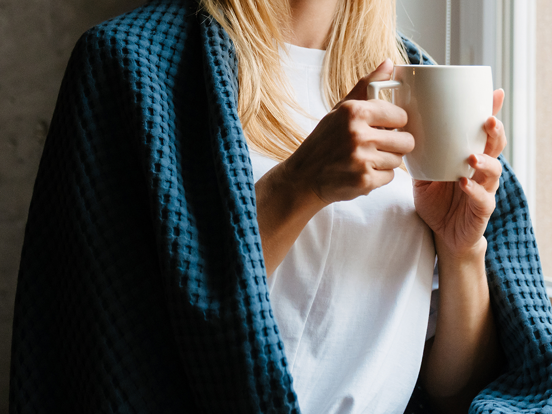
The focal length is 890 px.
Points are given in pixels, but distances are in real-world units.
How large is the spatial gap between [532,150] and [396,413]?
1.73 ft

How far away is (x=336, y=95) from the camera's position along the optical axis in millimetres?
1117

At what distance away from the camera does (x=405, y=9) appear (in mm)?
1471

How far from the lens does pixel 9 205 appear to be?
1.85 metres

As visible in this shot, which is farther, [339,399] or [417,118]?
[339,399]

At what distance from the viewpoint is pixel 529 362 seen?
963 millimetres

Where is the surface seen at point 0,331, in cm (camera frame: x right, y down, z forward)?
(-57, 26, 186)

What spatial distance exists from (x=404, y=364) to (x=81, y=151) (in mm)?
427

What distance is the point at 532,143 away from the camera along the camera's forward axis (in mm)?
1358

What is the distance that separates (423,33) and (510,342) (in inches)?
25.6

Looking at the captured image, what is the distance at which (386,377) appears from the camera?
1.00 metres

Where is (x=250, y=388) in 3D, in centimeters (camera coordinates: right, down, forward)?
(-2, 16, 82)

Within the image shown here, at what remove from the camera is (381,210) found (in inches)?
39.9

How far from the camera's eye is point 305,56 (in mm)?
1111

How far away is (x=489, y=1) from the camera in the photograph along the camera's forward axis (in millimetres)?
1377

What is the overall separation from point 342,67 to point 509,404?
0.45 meters

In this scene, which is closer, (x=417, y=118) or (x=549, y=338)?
(x=417, y=118)

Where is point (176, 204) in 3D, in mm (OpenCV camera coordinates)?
(-97, -3, 871)

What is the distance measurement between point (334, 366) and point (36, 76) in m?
1.11

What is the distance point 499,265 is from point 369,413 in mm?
219
